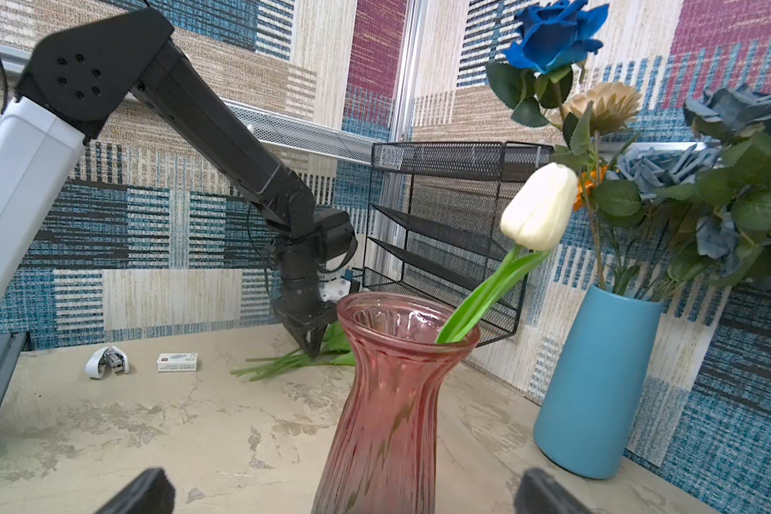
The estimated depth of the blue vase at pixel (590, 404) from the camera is 43.0 cm.
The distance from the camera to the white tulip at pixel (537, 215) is 19.6 cm.
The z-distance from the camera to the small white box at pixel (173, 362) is 56.8 cm.
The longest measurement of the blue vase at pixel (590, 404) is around 20.9 cm.
